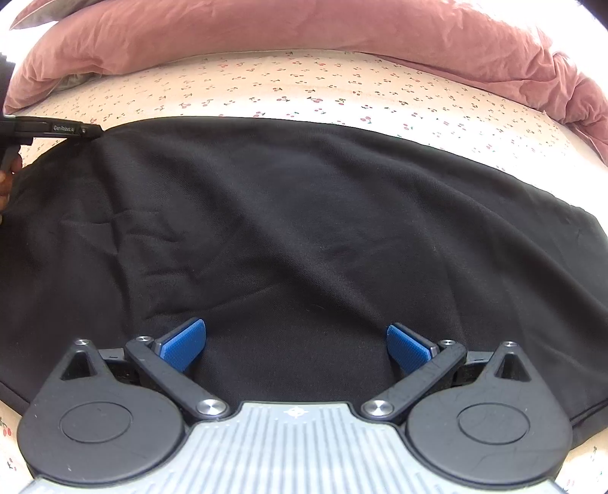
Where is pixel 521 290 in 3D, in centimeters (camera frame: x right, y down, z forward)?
(15.2, 1.9, 14.8)

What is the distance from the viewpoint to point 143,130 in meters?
0.234

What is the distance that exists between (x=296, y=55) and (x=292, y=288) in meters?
0.430

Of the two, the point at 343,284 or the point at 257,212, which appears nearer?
the point at 343,284

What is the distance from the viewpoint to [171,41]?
0.337 m

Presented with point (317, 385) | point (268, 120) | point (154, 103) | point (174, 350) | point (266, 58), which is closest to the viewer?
point (174, 350)

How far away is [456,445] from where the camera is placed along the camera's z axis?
41 mm

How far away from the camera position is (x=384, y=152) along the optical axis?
0.214 m

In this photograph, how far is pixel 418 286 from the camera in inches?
5.98

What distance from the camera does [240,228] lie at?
0.568 ft

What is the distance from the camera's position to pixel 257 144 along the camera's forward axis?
21.9cm

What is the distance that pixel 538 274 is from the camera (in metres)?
0.150

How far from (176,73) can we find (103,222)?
33.3 cm

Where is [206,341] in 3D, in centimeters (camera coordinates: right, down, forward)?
(-4.5, 4.0, 13.6)

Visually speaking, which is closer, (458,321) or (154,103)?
(458,321)

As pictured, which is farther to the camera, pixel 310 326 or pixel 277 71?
pixel 277 71

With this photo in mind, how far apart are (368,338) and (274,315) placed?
0.049 meters

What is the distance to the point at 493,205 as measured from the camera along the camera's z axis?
0.633ft

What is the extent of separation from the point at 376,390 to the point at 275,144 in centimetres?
19.2

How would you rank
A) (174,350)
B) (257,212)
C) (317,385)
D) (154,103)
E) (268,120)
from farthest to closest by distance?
(154,103), (268,120), (257,212), (317,385), (174,350)

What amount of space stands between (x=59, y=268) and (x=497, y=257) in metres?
0.307

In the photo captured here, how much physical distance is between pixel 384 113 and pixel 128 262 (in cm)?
28.5

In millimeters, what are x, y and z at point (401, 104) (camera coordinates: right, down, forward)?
(128, -191, 293)
